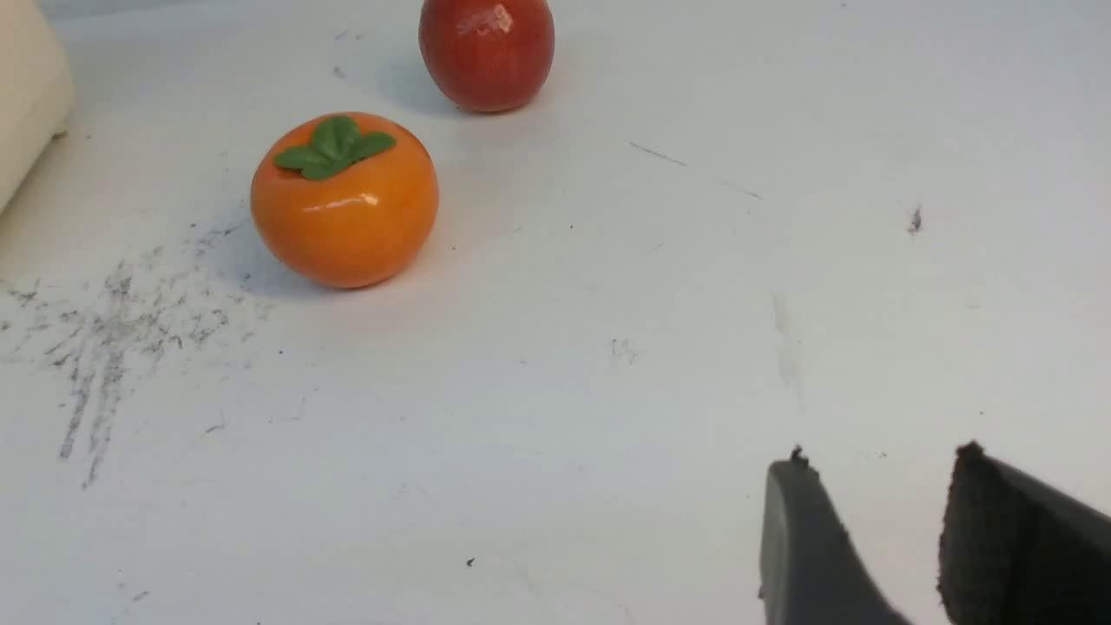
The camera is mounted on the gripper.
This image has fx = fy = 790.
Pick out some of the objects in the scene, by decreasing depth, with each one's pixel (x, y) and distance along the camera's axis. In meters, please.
- white plastic object: [36, 95]; 0.465 m
- red apple: [484, 55]; 0.442 m
- orange persimmon: [343, 200]; 0.329 m

